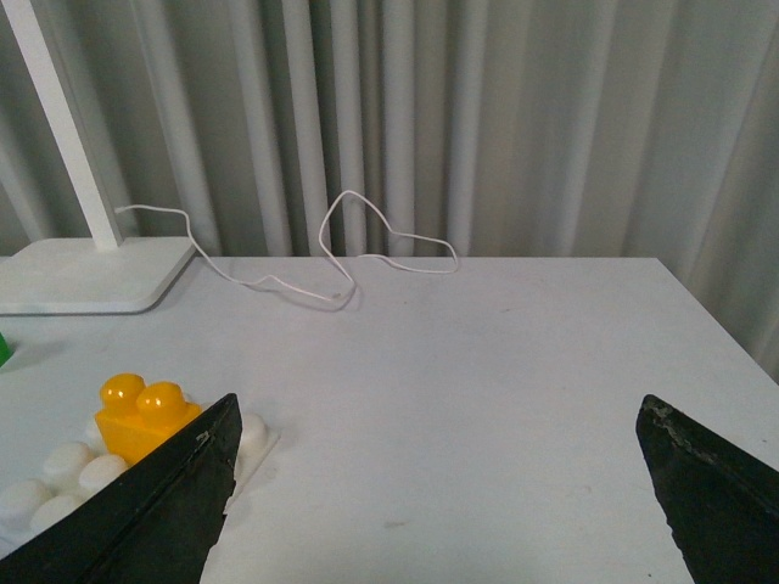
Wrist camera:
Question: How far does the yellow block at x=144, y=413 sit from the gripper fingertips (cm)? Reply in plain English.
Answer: The yellow block at x=144, y=413 is located 24.3 cm from the end effector's fingertips.

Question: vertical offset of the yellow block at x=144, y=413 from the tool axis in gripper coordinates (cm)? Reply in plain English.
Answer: The up/down move of the end effector in its own frame that lines it up with the yellow block at x=144, y=413 is 13.1 cm down.

